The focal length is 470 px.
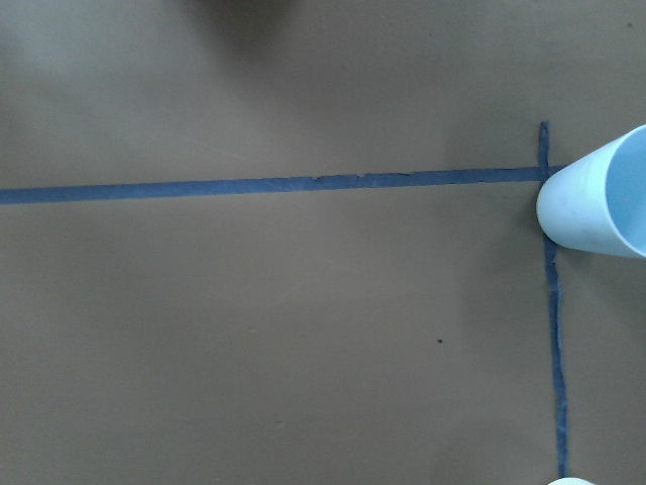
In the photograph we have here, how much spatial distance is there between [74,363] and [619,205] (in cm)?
38.0

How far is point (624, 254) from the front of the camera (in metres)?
0.27

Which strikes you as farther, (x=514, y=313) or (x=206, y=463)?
(x=514, y=313)

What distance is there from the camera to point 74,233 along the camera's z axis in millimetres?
301

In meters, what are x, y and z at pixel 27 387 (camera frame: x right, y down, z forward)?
(-0.185, 0.089, 0.293)

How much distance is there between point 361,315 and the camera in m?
0.32

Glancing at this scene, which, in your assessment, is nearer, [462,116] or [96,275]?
[96,275]

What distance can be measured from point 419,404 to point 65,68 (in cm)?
32.4

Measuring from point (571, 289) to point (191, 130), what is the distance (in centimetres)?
28.7

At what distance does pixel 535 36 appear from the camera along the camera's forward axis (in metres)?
0.34

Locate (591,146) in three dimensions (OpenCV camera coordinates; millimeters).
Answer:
(195, -72, 341)

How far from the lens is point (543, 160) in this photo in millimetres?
337

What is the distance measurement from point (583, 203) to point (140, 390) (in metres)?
0.29

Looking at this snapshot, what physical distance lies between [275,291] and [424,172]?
13.2 cm

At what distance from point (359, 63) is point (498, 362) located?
0.751 ft

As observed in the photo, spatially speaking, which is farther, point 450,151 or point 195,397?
point 450,151

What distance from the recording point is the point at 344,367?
315 mm

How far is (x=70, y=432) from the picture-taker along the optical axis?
11.57 inches

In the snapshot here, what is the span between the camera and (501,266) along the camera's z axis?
1.083 ft

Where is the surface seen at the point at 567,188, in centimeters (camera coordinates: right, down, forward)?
(15.1, -3.5, 29.0)

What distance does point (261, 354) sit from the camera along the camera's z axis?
0.31 metres
